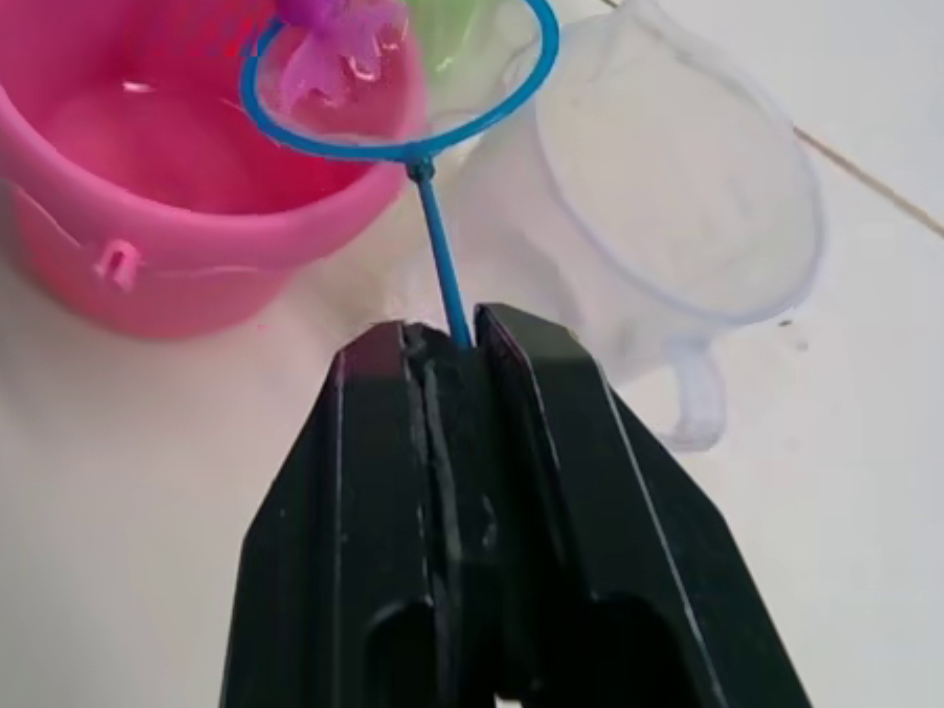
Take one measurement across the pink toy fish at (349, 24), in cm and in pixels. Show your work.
Actual size ≈ 2.4 cm
Opposite edges: (299, 27), (404, 21)
Size in pixels = √((404 − 299)² + (27 − 21)²) = 105 px
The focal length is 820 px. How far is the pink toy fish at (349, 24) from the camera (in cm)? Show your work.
Depth = focal length × actual size ÷ size in pixels = 820 × 2.4 ÷ 105 = 18.7 cm
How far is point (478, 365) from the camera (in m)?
0.080
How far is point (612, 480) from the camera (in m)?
0.063
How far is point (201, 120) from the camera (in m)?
0.262
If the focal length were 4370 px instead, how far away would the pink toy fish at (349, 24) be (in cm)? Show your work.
Depth = focal length × actual size ÷ size in pixels = 4370 × 2.4 ÷ 105 = 99.9 cm
